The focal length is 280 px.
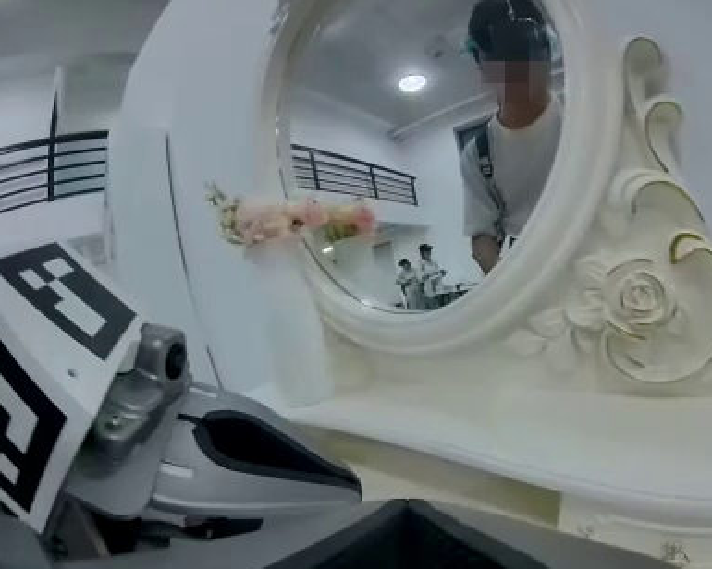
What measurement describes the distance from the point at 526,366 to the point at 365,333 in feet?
0.70

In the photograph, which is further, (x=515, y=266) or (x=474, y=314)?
(x=474, y=314)

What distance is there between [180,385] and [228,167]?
724 mm

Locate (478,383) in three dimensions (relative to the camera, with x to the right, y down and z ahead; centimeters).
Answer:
(13.7, 10.8, 28.0)

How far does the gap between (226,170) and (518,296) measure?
75.1 cm

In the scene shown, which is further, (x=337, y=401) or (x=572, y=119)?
(x=337, y=401)

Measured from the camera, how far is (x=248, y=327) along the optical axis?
76.3 cm

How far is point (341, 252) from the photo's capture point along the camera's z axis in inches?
19.93

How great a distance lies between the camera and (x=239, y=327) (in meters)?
0.81

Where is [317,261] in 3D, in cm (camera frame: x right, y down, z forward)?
(-6.5, -3.9, 48.2)

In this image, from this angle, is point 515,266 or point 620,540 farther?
point 515,266

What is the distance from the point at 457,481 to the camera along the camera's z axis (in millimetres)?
243

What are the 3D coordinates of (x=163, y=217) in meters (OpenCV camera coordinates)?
(-0.775, -0.301, 1.088)

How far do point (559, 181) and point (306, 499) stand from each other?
0.29 meters

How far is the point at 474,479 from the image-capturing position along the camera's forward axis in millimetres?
237

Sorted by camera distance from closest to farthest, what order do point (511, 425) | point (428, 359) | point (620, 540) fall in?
point (620, 540) → point (511, 425) → point (428, 359)

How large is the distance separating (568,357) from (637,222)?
0.450ft

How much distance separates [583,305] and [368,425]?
9.66 inches

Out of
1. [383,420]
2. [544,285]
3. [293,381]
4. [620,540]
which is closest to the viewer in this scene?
[620,540]

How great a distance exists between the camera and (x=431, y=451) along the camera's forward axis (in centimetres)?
20.5

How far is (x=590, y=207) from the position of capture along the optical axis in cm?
18.8

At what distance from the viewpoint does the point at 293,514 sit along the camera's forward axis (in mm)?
91

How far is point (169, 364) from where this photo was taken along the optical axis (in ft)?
0.38
